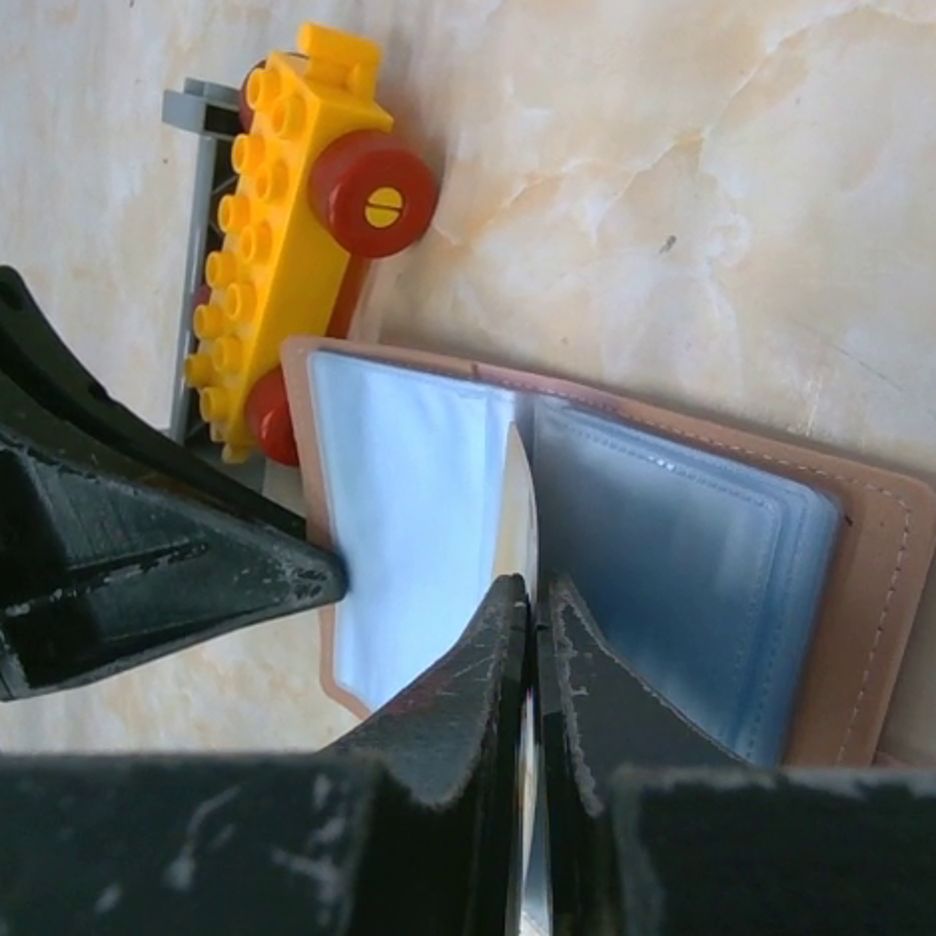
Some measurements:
Input: The red wheel near x=374, y=190 to the yellow studded block near x=280, y=266, how far in mm? Answer in JSON.
Output: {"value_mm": 32}
Input: will need to grip the red wheel near x=374, y=190, how wide is it
Report lengths in mm. Answer in JSON.
Output: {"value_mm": 28}
Input: Camera-to-red wheel near x=374, y=190 range in mm? Answer in JSON.
Output: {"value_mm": 193}
